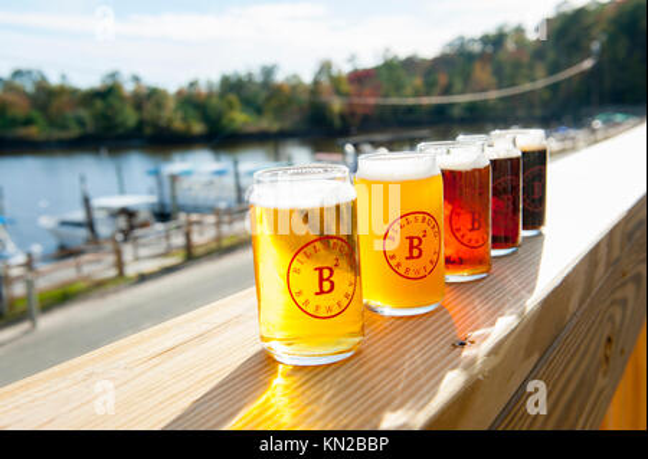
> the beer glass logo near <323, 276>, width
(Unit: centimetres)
3.4 centimetres
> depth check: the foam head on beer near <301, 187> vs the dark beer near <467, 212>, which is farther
The dark beer
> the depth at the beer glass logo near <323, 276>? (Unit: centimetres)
41.9 centimetres
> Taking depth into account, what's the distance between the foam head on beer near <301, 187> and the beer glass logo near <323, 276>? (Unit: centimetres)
4.6 centimetres
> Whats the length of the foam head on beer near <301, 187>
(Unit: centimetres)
5.0 centimetres
